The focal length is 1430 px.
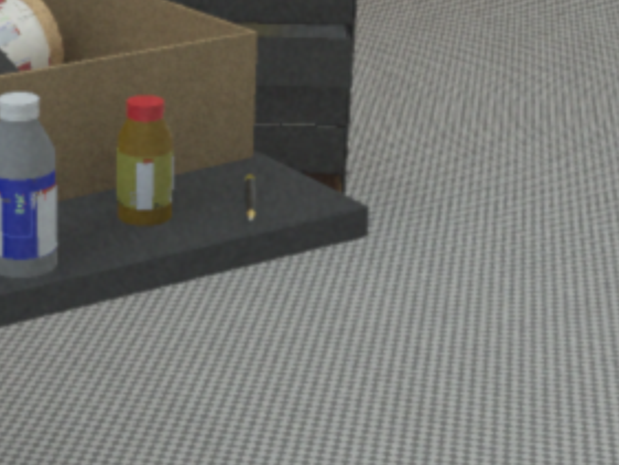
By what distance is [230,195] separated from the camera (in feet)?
4.115

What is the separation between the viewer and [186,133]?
4.224 ft

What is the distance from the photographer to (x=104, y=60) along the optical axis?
1.204 metres

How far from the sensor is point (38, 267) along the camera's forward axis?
42.30 inches
